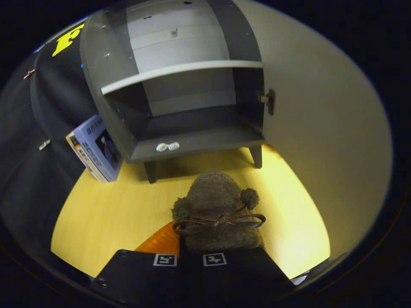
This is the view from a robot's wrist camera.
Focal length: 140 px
Q: Need depth of the surface at (298, 109) from the camera. Tell me briefly.
A: 15.6 centimeters from the camera.
Q: How far is the surface at (150, 67) from me, looking through this camera? Tell me briefly.
A: I'd estimate 38.6 centimeters.
Q: Depth of the surface at (272, 233) from the viewer? Tell me briefly.
A: Looks like 21.5 centimeters.
Q: i need the depth for the surface at (261, 97)
Tell me briefly.
A: It's about 23.8 centimeters away.
Q: Along the viewing direction, how far away is the surface at (267, 96)? Tell me briefly.
A: 22.5 centimeters from the camera.
Q: The surface at (192, 124) is how far from the camera? Tell me briefly.
A: The camera is 41.4 centimeters from the surface at (192, 124).
Q: How far from the camera would you say the surface at (219, 110) is? Tell me briefly.
A: 48.3 centimeters or so.
